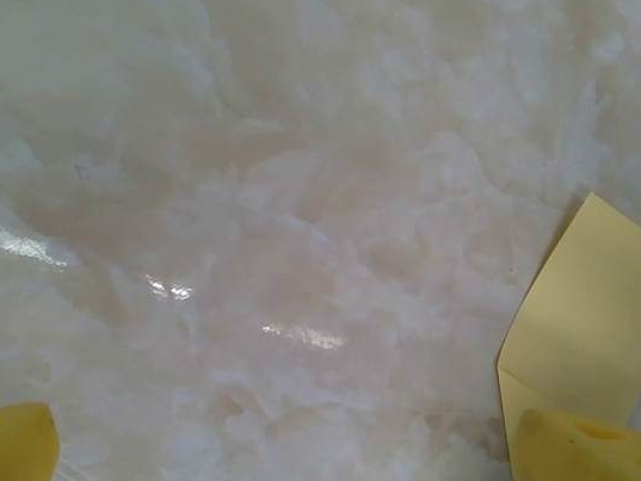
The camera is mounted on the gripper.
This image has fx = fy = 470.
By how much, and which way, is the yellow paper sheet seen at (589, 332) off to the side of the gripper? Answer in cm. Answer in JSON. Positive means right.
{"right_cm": 15.9}
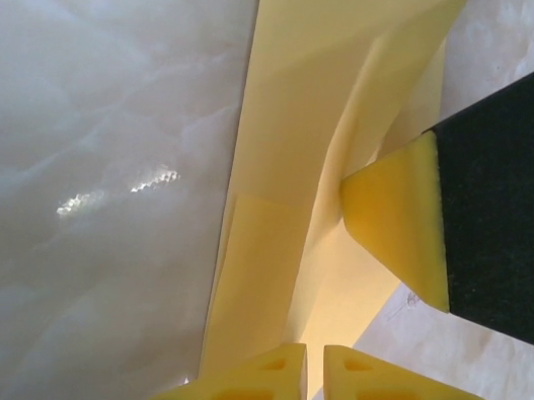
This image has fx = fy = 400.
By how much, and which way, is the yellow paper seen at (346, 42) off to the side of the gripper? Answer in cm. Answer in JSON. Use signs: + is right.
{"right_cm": 0.9}
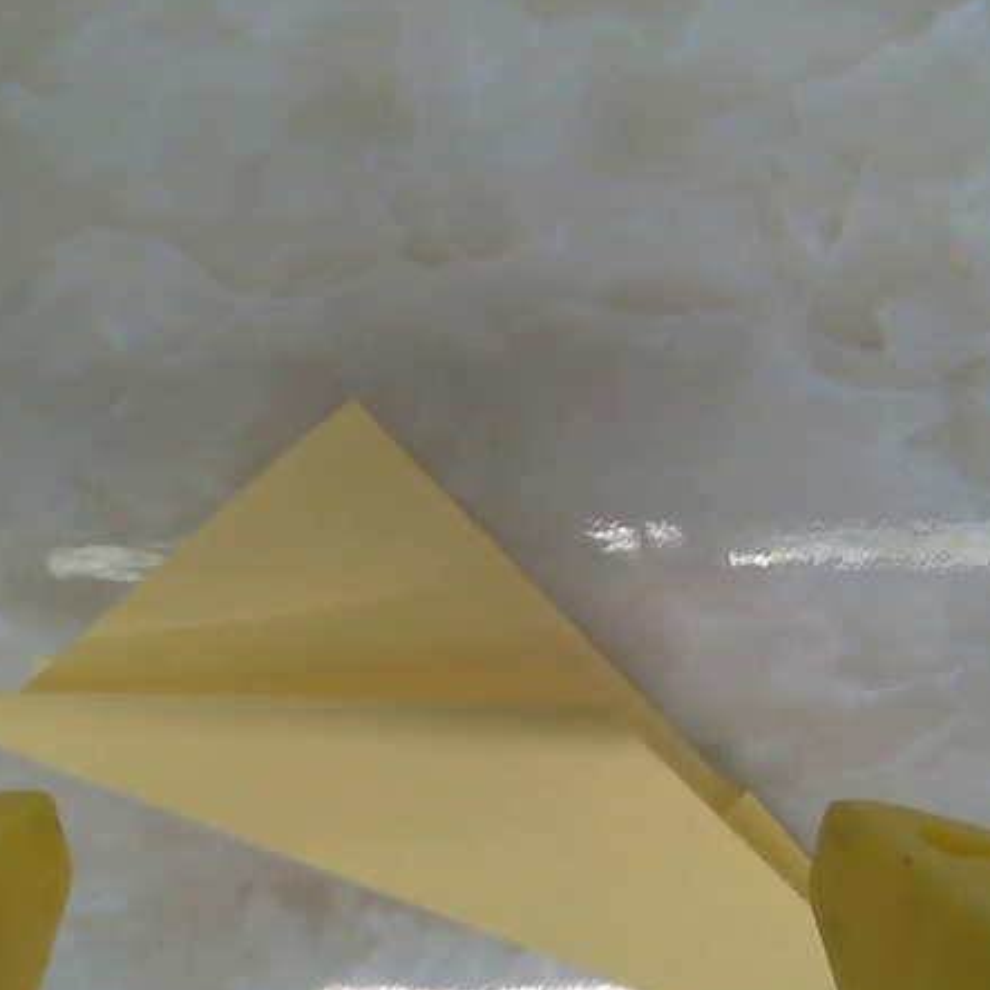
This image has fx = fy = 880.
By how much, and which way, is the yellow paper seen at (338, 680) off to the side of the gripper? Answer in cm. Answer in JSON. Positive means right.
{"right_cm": -1.7}
